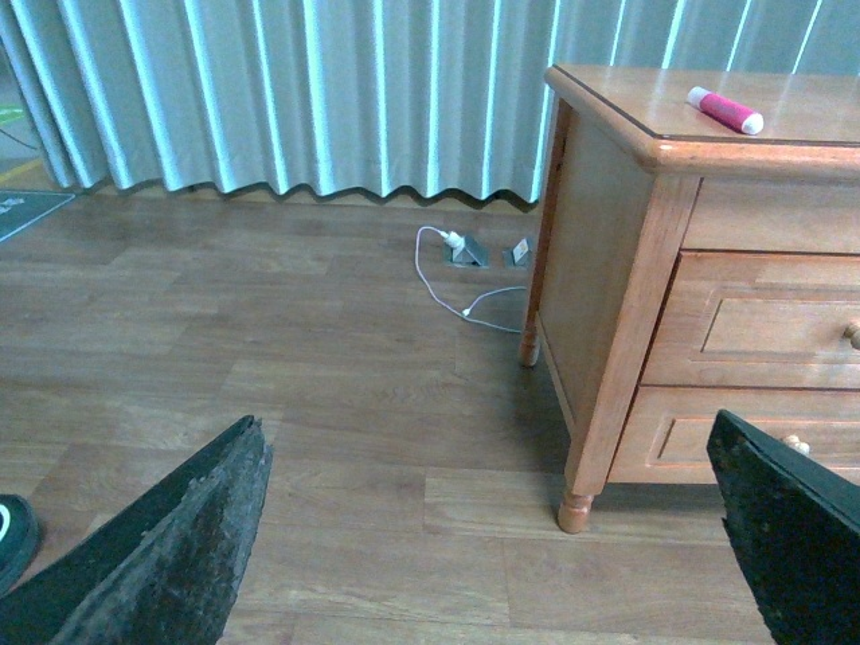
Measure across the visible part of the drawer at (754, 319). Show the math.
True span ≈ 18.2 cm
Endpoints: (662, 317), (850, 323)
Span in the image = √((850 − 662)² + (323 − 317)²) = 188 px
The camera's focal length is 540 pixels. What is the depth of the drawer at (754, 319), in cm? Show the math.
Depth = focal length × true span ÷ span in the image = 540 × 18.2 ÷ 188 = 52.3 cm
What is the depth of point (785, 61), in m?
1.384
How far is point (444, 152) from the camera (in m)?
1.635
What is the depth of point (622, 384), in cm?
54.7
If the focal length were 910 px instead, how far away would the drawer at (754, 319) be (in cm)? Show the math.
Depth = focal length × true span ÷ span in the image = 910 × 18.2 ÷ 188 = 88.1 cm
